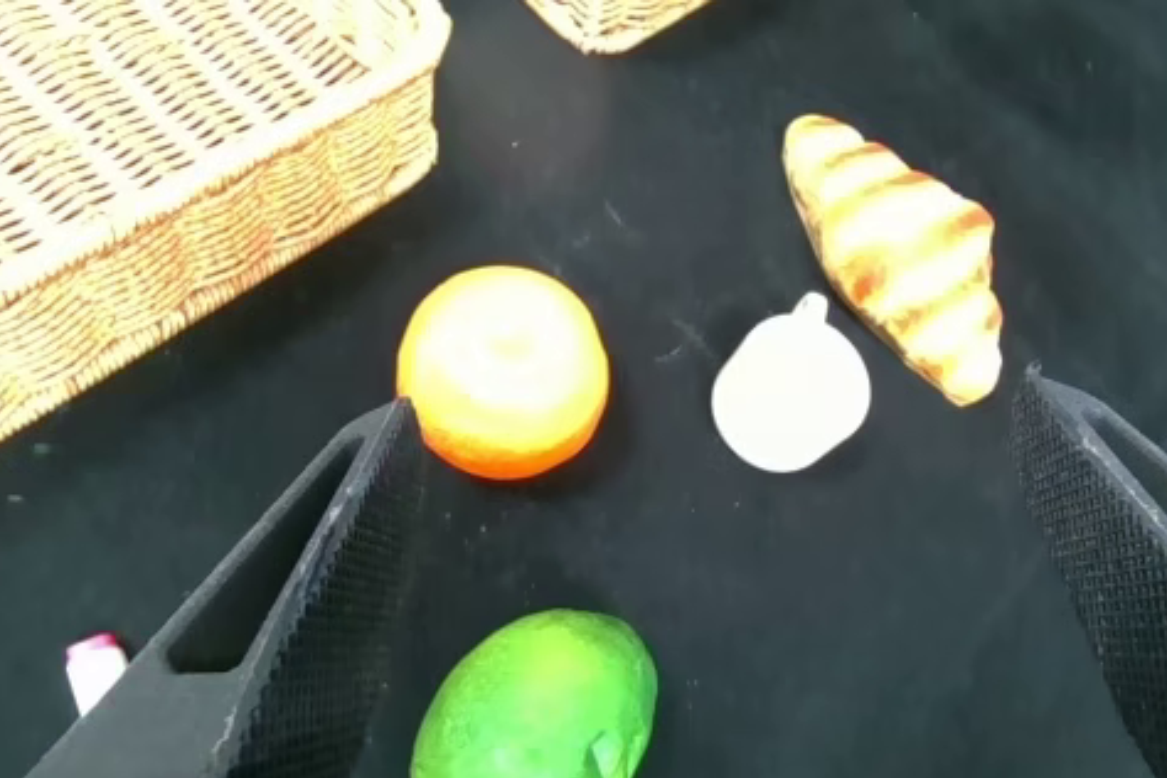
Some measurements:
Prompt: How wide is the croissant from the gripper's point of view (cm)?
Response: 6.7 centimeters.

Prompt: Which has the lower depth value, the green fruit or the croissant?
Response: The green fruit.

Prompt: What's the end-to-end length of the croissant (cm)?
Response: 14.0 centimeters.

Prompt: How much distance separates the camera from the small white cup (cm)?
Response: 30.2 centimeters.

